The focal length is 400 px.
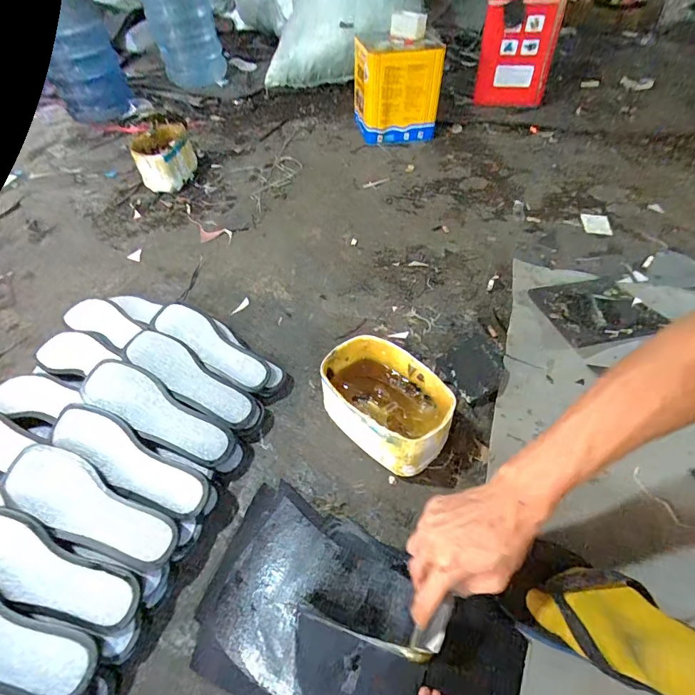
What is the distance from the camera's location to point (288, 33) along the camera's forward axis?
5.336 ft

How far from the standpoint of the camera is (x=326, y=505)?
57.0cm

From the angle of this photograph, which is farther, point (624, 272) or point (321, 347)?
point (624, 272)

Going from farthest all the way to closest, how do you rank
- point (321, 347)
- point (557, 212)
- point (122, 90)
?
1. point (122, 90)
2. point (557, 212)
3. point (321, 347)

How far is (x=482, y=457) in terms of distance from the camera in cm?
58.7

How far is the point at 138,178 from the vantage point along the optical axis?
4.023ft

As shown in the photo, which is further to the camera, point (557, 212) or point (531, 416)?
point (557, 212)

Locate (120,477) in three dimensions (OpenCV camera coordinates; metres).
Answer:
(-0.301, 0.173, 0.531)

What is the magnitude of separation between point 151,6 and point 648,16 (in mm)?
2006

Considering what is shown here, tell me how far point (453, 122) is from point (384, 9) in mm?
430

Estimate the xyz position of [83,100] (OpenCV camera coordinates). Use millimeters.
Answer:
(-988, -924, 1502)

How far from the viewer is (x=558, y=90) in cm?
158.3

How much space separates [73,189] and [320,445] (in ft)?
3.827

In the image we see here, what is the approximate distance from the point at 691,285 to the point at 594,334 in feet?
1.058

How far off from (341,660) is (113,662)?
25.6cm

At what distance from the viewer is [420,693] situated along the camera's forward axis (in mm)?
401

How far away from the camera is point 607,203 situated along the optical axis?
3.491ft

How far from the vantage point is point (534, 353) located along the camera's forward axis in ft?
2.287

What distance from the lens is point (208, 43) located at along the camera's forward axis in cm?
162.6

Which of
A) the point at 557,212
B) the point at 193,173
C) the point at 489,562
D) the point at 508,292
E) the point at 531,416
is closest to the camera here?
the point at 489,562

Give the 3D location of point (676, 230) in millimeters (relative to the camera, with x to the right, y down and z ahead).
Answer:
(781, -277, 953)

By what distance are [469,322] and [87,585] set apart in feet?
2.325

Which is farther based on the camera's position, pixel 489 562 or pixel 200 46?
pixel 200 46
